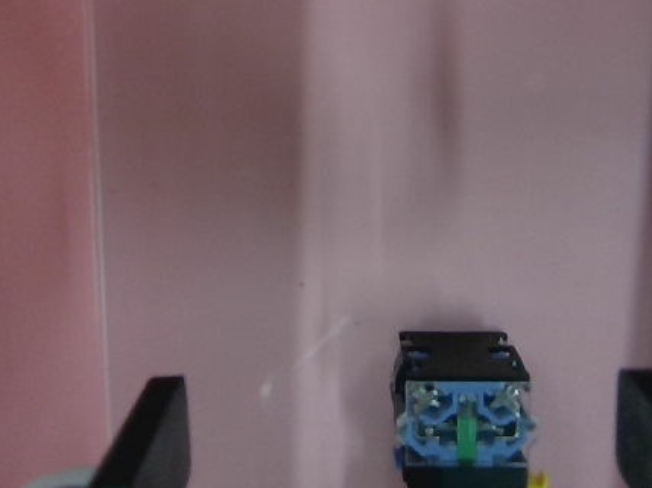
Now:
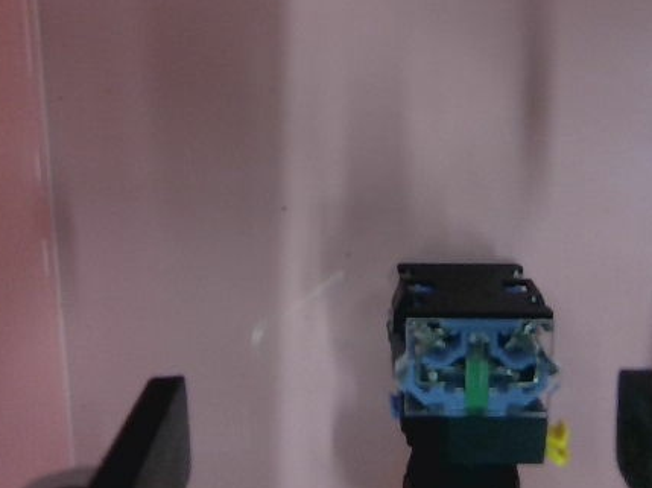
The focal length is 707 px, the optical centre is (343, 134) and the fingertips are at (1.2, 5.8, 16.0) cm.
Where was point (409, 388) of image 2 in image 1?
[409, 442]
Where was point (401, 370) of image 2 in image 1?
[402, 426]
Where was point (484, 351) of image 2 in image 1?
[472, 410]
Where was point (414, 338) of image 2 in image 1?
[413, 398]
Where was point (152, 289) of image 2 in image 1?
[185, 354]
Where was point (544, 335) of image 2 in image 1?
[524, 395]
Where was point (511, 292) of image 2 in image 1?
[496, 358]
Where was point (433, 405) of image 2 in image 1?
[430, 456]
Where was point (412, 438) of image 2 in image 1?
[412, 486]
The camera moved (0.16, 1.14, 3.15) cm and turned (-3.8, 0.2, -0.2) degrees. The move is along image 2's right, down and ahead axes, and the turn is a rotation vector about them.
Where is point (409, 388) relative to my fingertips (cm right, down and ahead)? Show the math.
Same point in image 1: (409, 442)
Lens distortion: small
With the camera's turn undone = (409, 442) rotated by (3.8, -0.2, 0.2) degrees = (404, 388)
Disparity in x = 404 - 409 = -5 px, too small to triangulate
Estimated depth ≈ 15.6 cm
Right of the camera = (x - centre x) × depth / focal length = (409 - 343) × 15.6 / 707 = 1.5 cm
Down from the camera = (y - centre y) × depth / focal length = (388 - 134) × 15.6 / 707 = 5.6 cm
From the fingertips = (right, down, depth) - fingertips = (1.5, 5.6, 15.6) - (1.2, 5.8, 16.0) = (0.3, -0.2, -0.4) cm
Between the fingers? yes
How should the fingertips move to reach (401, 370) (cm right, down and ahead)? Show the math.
Same point in image 1: (402, 426)
Lens distortion: small
With the camera's turn undone = (402, 426) rotated by (3.8, -0.2, 0.2) degrees = (397, 373)
Disparity in x = 397 - 401 = -4 px, too small to triangulate
Estimated depth ≈ 15.6 cm
Right of the camera = (x - centre x) × depth / focal length = (401 - 343) × 15.6 / 707 = 1.3 cm
Down from the camera = (y - centre y) × depth / focal length = (370 - 134) × 15.6 / 707 = 5.2 cm
From the fingertips = (right, down, depth) - fingertips = (1.3, 5.2, 15.6) - (1.2, 5.8, 16.0) = (0.1, -0.6, -0.4) cm
Between the fingers? yes
